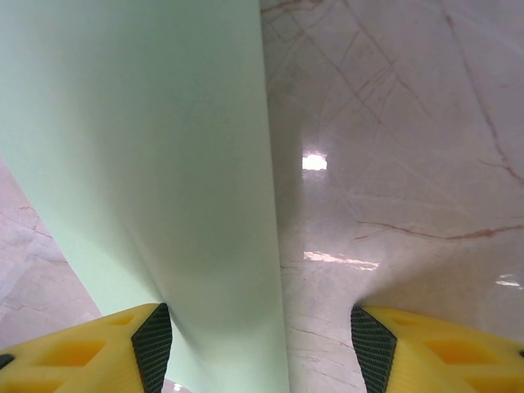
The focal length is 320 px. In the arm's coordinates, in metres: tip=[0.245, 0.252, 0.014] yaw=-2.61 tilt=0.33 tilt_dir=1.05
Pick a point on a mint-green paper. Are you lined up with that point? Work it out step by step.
Mint-green paper: pixel (135, 135)
Where the gripper would land: (268, 303)
Offset right in the picture ≈ -0.032 m
Offset up in the picture ≈ 0.052 m
Picture right, in the arm's axes = (cos(yaw), sin(yaw)) = (cos(-2.61), sin(-2.61)) = (-0.862, -0.507)
Picture up, in the arm's axes = (-sin(yaw), cos(yaw)) = (0.507, -0.862)
Move = offset right × picture right + offset up × picture up = -0.032 × (-0.862, -0.507) + 0.052 × (0.507, -0.862) = (0.054, -0.029) m
Goal = tip + move = (0.245, 0.252) + (0.054, -0.029) = (0.299, 0.223) m
Distance to move = √(0.054² + (-0.029)²) = 0.061 m
Lined up (within 0.02 m)? 0.061 ≥ 0.02, so no
